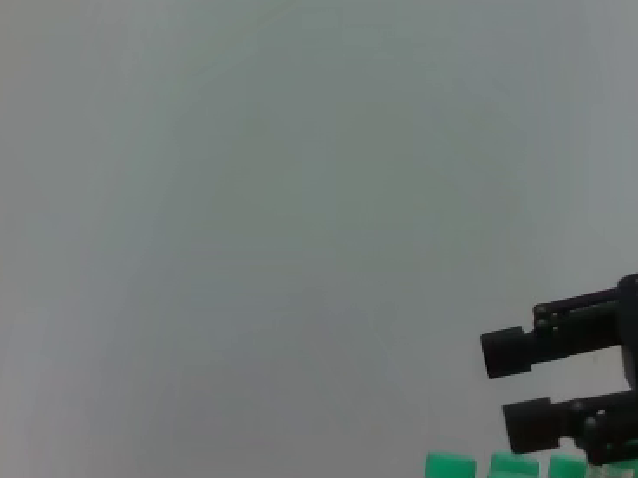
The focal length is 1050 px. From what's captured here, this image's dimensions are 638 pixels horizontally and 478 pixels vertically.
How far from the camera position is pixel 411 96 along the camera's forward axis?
0.60m

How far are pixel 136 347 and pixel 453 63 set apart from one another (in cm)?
24.1

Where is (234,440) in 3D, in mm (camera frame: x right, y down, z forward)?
(-47, 113, 598)

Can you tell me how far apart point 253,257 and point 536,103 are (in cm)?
19.2

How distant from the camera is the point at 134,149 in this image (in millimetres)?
562

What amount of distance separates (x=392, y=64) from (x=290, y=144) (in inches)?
2.95

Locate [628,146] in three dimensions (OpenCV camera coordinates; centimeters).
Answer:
(18.7, -5.7, 64.7)

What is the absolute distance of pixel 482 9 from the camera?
1.997ft

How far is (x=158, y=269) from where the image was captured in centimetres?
57.4

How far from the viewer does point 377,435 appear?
62.3 cm

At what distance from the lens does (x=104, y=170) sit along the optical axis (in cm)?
55.9

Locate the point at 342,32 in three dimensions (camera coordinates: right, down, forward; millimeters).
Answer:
(13, -116, 586)

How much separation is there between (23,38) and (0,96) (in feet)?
0.10

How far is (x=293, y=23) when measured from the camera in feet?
1.90

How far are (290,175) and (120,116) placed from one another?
3.90 inches

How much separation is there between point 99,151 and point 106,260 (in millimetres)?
59

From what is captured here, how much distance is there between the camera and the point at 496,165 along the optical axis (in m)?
0.62

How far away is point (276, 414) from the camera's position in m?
0.60
